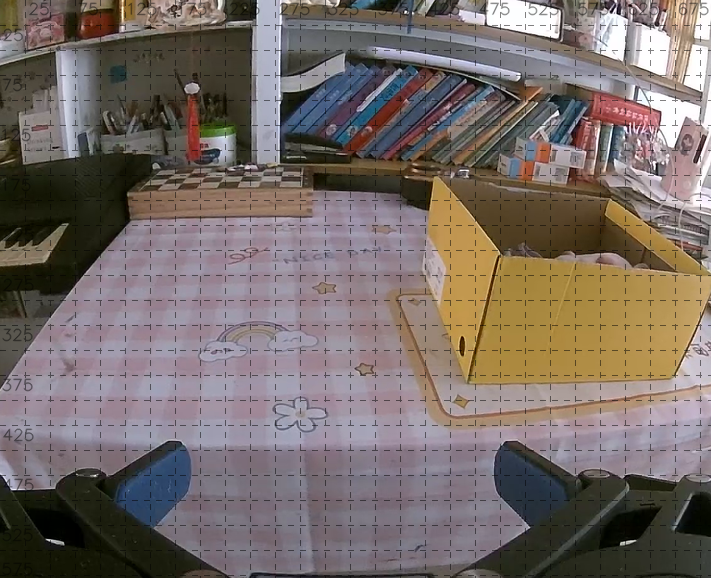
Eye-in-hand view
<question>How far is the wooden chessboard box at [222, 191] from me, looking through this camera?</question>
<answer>About 26.6 inches</answer>
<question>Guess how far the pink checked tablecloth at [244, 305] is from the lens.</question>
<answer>About 18.7 inches</answer>
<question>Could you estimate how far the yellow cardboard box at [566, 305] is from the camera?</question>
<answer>About 13.7 inches</answer>
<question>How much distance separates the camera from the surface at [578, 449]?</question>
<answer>About 13.5 inches</answer>
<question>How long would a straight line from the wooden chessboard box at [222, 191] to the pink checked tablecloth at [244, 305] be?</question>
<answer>About 10.7 inches</answer>
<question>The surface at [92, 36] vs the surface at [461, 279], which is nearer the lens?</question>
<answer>The surface at [461, 279]</answer>
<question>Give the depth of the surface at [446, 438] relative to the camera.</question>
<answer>About 12.9 inches</answer>
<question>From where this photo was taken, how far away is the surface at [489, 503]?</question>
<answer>About 14.2 inches</answer>
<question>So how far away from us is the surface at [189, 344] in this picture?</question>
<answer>About 16.1 inches</answer>
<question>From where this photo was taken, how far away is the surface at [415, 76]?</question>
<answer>About 33.1 inches</answer>
